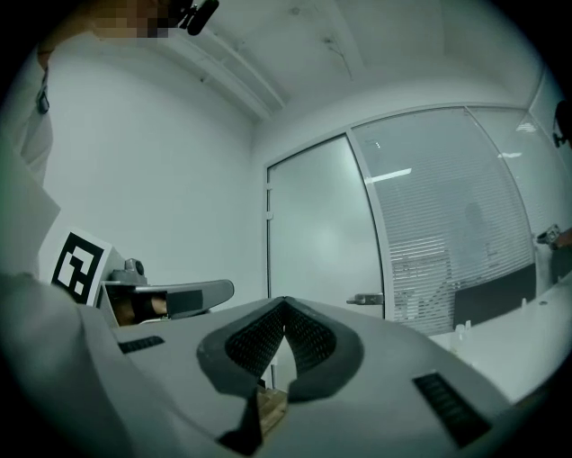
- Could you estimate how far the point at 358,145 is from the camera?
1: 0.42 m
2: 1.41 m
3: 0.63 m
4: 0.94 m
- 4
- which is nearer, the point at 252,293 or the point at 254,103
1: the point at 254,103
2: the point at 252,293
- 2
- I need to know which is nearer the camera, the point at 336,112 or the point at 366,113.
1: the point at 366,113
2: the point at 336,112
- 1
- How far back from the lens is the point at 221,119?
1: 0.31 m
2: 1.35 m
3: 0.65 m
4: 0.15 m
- 2
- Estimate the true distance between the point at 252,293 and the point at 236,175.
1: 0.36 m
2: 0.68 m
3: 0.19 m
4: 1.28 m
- 4
